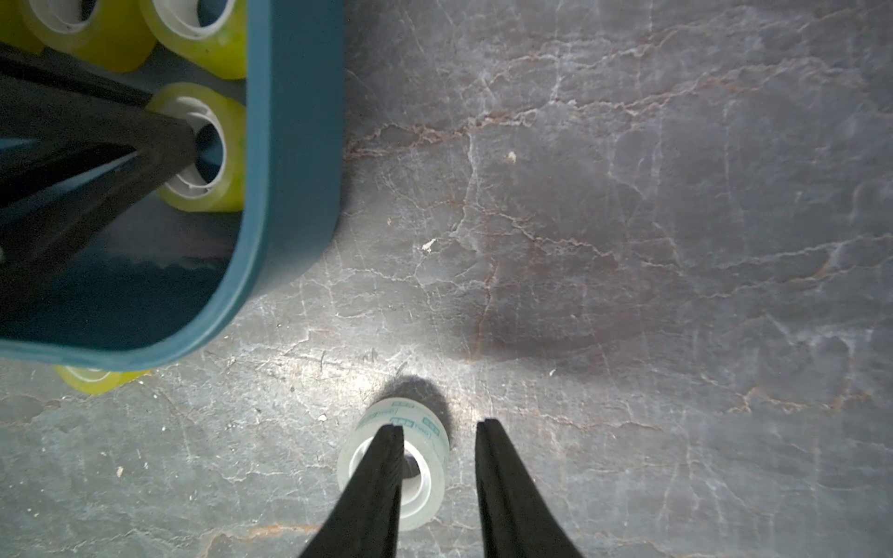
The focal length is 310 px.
If a wiper moved rightward across the whole photo, which would it pass later, the yellow roll at (212, 45) or the tape roll at (426, 444)? Answer: the tape roll
Would a small leftward step of the gripper, as seen by the wrist camera, shrink its side-to-side gap to the yellow roll at (212, 45)? Answer: yes
